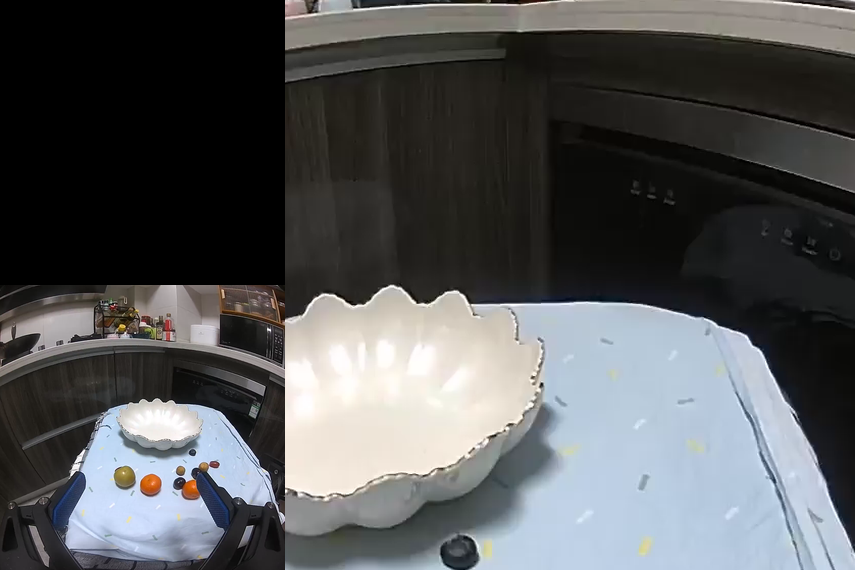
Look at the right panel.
(1) From this vantage point, how far off is the spot at (307, 83)? Answer in meters. A rough figure will do.
Solution: 0.68m
(2) Compare the depth of the spot at (553, 462) and the spot at (777, 259). Which is farther?
Solution: the spot at (777, 259)
(3) From where this photo was taken, how far away is the spot at (558, 24)? Answer in meters. A rough figure will do.
Solution: 0.76m
(4) Measure how far the spot at (439, 385) and the spot at (693, 49) are from each other. Answer in meters. A rough figure will do.
Solution: 0.44m
(5) Please determine how far apart the spot at (558, 24) and the spot at (357, 532) are. Answer in meters. A rough figure will do.
Solution: 0.64m
